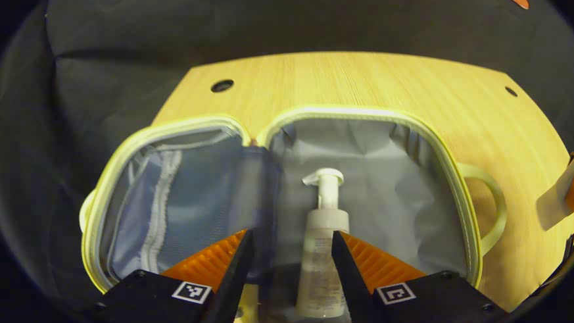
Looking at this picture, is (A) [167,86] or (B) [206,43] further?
(A) [167,86]

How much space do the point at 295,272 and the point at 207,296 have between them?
0.155 m

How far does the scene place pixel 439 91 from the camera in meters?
0.373

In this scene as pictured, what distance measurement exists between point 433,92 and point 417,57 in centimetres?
20.1

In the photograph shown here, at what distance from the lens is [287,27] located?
403 millimetres

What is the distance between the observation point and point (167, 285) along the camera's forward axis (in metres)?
0.065

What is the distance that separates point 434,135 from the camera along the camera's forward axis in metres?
0.205

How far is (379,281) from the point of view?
0.259ft

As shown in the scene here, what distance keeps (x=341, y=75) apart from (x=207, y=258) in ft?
1.576

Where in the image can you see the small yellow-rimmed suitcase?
[468, 218]

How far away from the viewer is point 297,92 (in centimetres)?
42.3

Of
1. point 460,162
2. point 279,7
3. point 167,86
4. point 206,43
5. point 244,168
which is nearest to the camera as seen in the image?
point 244,168

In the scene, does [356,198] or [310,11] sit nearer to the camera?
[356,198]

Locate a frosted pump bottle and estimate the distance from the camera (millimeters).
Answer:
(323, 251), 169 millimeters

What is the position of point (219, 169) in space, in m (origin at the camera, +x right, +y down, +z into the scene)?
(-0.087, 0.012, 0.265)

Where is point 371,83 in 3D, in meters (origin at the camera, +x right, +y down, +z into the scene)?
(0.190, -0.195, 0.414)

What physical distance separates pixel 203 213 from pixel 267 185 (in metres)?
0.089

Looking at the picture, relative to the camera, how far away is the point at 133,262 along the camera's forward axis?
19.0 centimetres

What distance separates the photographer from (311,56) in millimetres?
513
